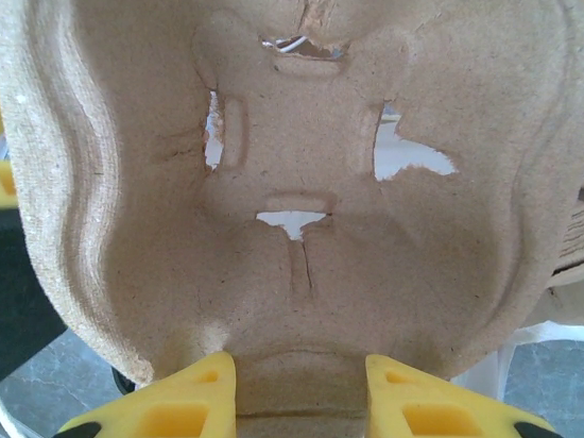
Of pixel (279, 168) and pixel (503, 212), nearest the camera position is pixel (503, 212).
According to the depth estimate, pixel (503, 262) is 8.5 cm from the camera.
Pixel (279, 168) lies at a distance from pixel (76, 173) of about 5.5 cm.
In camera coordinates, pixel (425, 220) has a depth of 10.3 cm.
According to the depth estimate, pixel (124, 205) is 8.0 cm from the camera.
